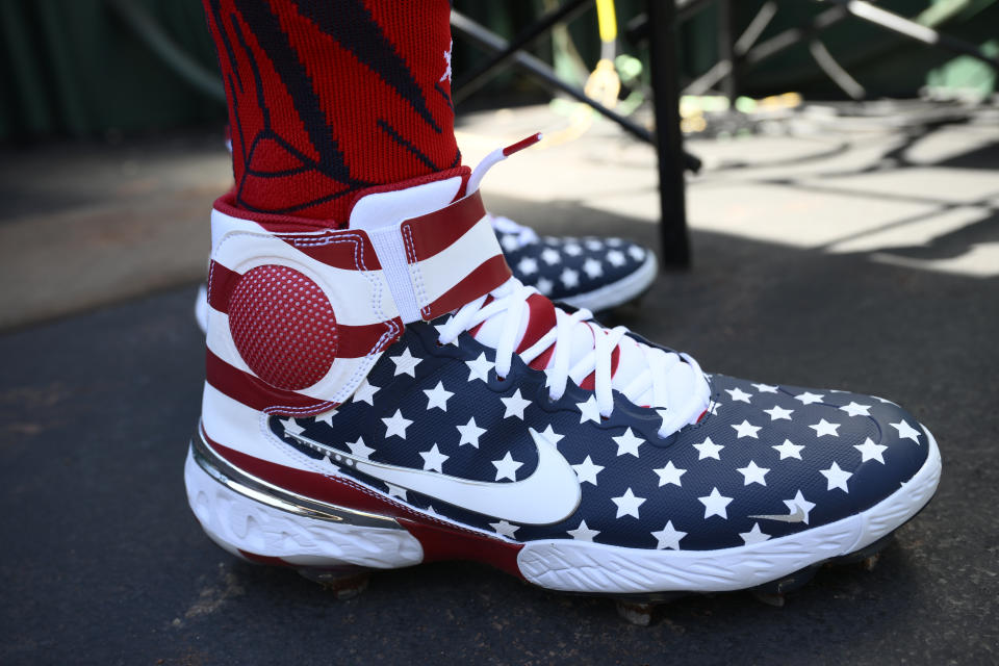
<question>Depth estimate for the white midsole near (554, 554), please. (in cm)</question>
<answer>47.2 centimetres</answer>
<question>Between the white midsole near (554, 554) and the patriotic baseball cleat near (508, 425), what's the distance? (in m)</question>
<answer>0.055 metres</answer>
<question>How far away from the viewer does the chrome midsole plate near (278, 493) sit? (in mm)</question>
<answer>499 millimetres</answer>
